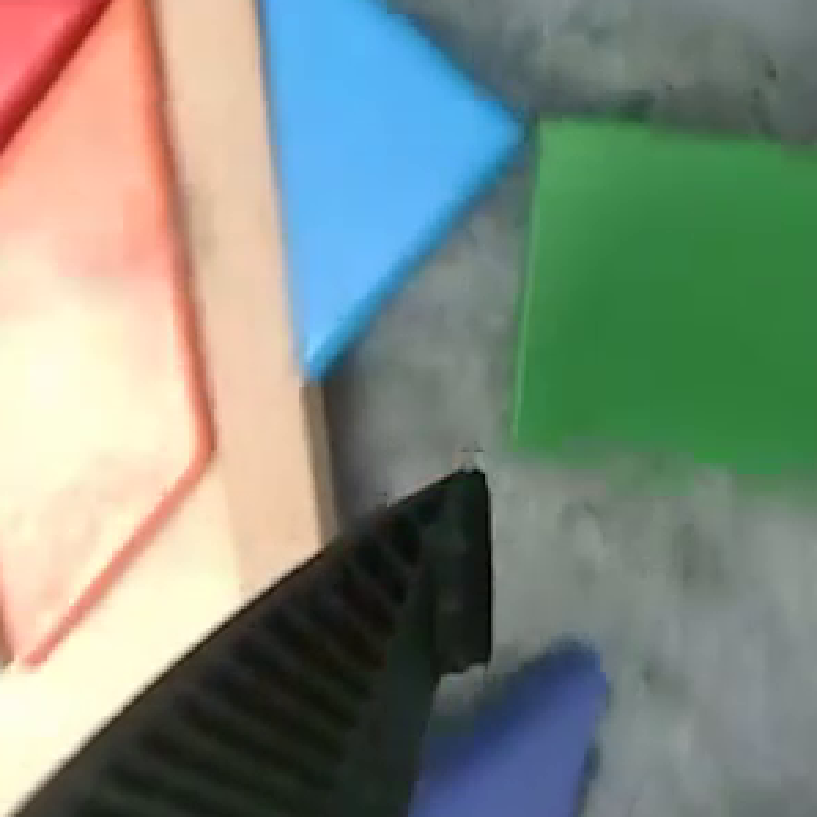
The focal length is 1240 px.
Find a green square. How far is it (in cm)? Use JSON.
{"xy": [692, 264], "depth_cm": 12.8}
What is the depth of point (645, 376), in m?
0.131
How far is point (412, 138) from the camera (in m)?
0.123
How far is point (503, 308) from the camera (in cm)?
13.9
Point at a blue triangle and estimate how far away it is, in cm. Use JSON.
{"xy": [387, 141], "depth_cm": 12.3}
